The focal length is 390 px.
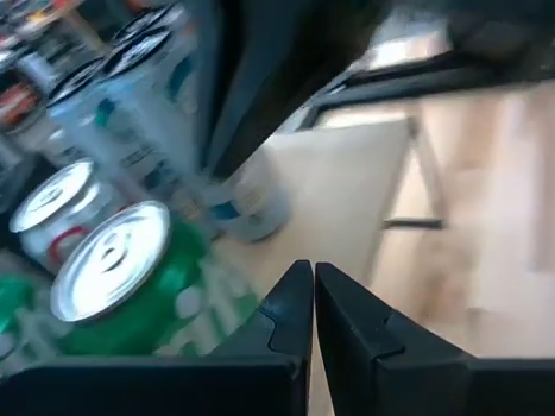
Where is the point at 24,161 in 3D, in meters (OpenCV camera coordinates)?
(-1.491, -0.277, 2.248)

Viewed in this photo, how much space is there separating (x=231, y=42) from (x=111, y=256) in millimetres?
93

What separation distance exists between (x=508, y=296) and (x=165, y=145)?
12.15 inches

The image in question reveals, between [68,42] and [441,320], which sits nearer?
[441,320]

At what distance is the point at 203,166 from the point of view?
15.5 centimetres

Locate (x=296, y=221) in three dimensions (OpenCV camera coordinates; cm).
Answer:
(1.5, 1.1, 29.7)

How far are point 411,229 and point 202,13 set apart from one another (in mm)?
346

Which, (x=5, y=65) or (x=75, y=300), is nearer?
(x=75, y=300)

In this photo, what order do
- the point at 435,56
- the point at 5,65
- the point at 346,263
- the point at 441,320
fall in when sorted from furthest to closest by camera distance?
the point at 5,65 → the point at 435,56 → the point at 441,320 → the point at 346,263

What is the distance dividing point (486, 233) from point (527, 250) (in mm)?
39

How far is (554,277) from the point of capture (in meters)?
0.33

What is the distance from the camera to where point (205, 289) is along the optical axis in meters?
0.15

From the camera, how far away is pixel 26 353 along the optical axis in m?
0.19

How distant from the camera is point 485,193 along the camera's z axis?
0.41 metres

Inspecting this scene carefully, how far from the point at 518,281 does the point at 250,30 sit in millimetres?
328

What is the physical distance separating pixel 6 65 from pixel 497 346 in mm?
3229

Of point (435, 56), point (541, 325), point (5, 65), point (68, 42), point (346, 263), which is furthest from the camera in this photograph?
point (68, 42)

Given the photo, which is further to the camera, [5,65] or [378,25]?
[5,65]

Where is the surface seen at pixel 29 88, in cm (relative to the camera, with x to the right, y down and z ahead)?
(-183.6, -88.3, 282.2)

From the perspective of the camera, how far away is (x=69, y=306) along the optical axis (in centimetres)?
14.2

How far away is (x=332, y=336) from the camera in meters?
0.08

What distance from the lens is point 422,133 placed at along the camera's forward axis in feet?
1.68

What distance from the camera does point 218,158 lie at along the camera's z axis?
0.491 ft
